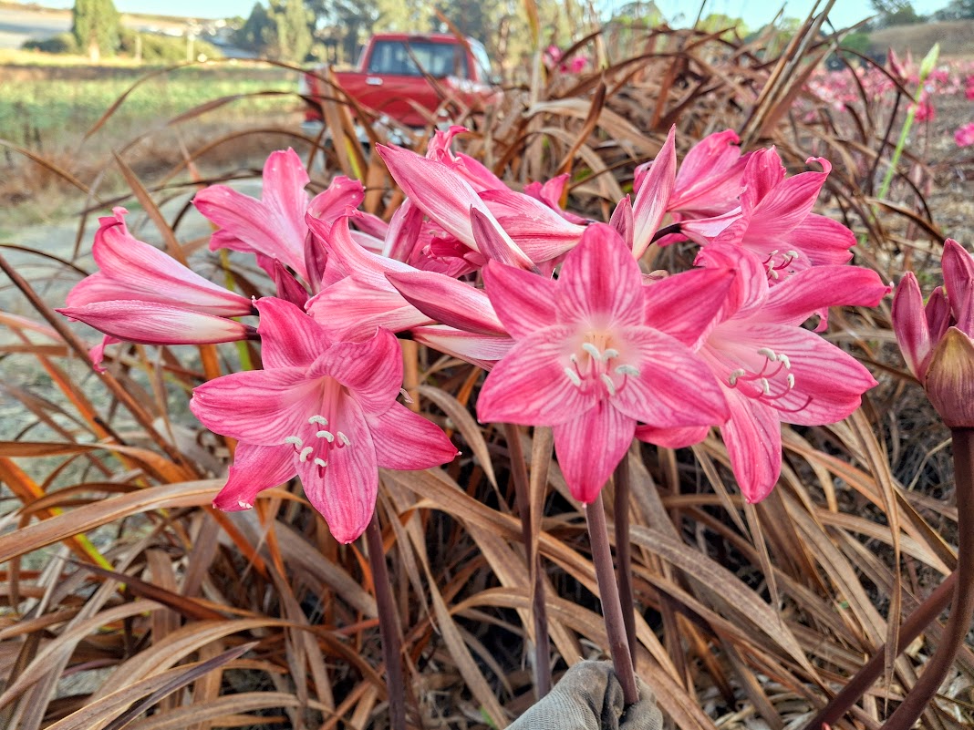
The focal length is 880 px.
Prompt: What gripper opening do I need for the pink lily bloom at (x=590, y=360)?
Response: Best guess: 8.2 cm.

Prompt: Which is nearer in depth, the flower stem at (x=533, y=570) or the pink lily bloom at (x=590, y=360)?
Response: Pretty sure it's the pink lily bloom.

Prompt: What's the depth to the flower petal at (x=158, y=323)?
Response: 35.9 cm.

